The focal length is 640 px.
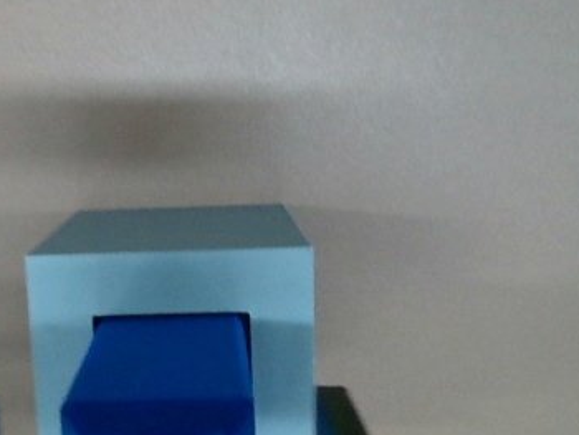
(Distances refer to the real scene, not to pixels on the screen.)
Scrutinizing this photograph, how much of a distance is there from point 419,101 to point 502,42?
42mm

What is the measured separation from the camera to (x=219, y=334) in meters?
0.19

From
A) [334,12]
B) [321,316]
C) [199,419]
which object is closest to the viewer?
[199,419]

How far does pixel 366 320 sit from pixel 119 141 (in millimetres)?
133

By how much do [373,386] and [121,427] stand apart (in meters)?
0.18

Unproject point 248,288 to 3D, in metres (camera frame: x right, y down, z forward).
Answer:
(-0.013, 0.022, 0.200)

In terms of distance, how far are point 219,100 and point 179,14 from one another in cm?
4.0

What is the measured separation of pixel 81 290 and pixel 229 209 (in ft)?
0.28

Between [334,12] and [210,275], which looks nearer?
[210,275]

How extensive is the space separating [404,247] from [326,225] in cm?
3.5

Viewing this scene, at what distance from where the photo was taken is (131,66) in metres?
0.26

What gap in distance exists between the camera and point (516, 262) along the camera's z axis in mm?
296

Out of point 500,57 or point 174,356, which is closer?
point 174,356

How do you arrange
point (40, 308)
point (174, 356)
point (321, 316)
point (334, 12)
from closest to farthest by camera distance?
point (174, 356) < point (40, 308) < point (334, 12) < point (321, 316)

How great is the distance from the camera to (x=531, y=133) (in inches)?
11.29

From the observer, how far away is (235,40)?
0.26m

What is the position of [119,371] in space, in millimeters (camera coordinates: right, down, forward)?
(-43, 39, 160)

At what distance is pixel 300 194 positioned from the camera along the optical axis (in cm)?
27.8

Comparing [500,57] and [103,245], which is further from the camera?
[500,57]

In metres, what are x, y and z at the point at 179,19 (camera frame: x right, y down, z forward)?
(-0.046, -0.083, 0.258)

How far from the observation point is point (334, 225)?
283 millimetres

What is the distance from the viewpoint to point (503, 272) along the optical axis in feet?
0.97

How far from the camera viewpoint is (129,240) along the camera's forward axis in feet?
0.69
